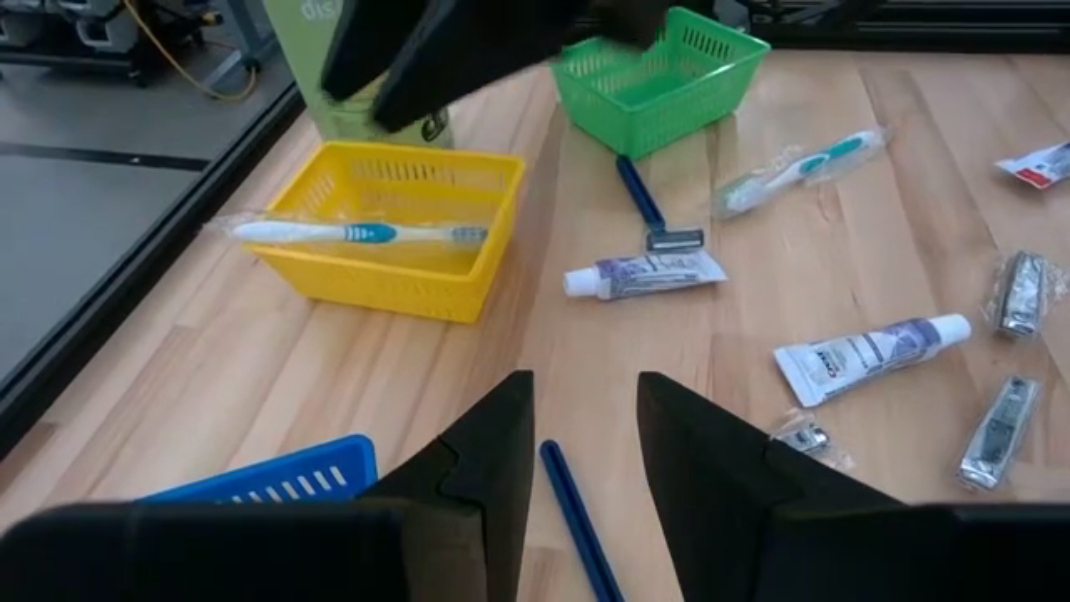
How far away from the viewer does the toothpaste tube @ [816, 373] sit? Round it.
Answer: 29 centimetres or so.
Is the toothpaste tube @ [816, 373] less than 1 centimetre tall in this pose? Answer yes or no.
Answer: No
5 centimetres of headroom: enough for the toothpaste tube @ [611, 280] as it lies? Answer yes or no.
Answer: Yes
